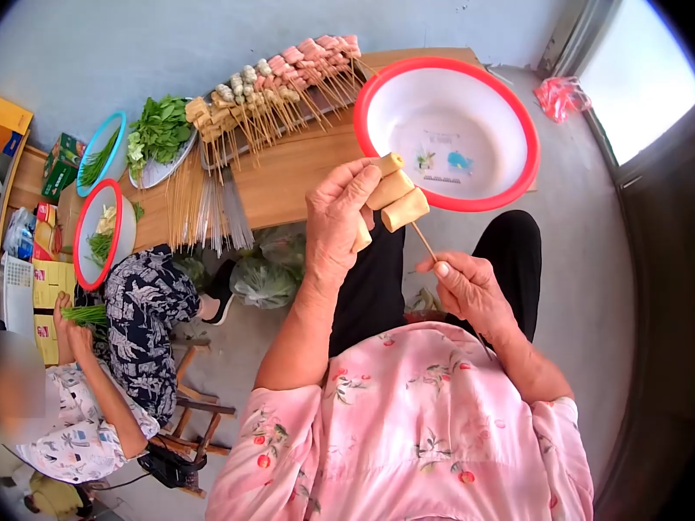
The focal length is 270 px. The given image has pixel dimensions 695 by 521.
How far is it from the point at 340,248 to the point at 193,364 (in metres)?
0.91

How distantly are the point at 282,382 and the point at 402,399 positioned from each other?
0.469 ft

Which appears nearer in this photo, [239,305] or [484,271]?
[484,271]

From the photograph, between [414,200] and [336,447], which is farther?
[414,200]

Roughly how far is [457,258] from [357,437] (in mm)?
207

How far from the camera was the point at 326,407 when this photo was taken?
10.49 inches

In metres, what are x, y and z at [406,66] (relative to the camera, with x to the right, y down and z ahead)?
(0.126, -0.390, 0.426)

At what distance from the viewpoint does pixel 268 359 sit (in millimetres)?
305

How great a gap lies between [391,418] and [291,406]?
0.367 ft

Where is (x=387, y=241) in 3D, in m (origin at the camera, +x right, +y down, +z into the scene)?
(0.066, -0.031, 0.438)

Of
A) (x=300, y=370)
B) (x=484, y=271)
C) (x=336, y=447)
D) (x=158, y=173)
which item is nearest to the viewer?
(x=336, y=447)

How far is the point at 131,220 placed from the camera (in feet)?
2.15

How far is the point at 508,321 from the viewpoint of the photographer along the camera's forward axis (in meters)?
0.25

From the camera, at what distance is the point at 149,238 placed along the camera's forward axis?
25.30 inches

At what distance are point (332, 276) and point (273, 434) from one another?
0.18 meters

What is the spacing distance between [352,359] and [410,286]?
0.32 metres

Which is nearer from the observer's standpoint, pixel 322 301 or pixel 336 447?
pixel 336 447

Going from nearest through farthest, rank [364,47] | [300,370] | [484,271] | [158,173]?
1. [484,271]
2. [300,370]
3. [158,173]
4. [364,47]

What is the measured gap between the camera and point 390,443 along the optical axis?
19.6 cm

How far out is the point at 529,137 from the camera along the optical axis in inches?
15.59

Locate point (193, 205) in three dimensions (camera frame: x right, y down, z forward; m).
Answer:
(-0.414, -0.151, 0.624)

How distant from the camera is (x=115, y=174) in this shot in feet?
2.19

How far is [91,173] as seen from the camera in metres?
0.68
